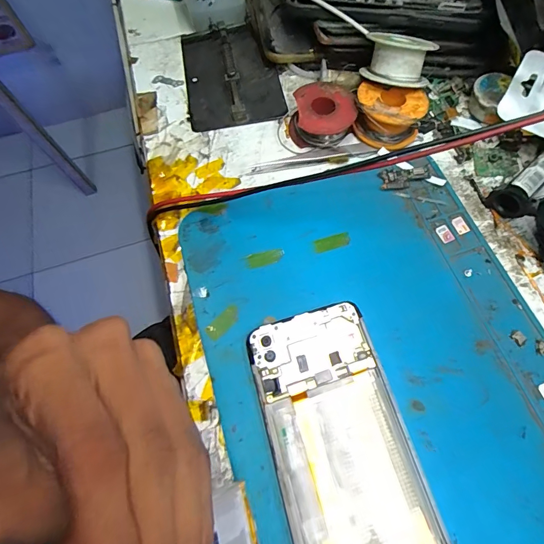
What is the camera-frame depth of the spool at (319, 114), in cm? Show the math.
Edges: (291, 117), (356, 117)
Physical size parallel to the image plane ≈ 5.1 cm
Size in the image = 356 - 291 = 65 px
Focal length ≈ 390 px
Depth = focal length * physical size / size in the image = 390 * 5.1 / 65 = 30.6 cm
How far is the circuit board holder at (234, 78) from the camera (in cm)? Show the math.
Edges: (223, 28), (240, 125)
Physical size parallel to the image plane ≈ 8.6 cm
Size in the image = sqrt((240 - 223)^2 + (125 - 28)^2) = 98 px
Depth = focal length * physical size / size in the image = 390 * 8.6 / 98 = 34.2 cm
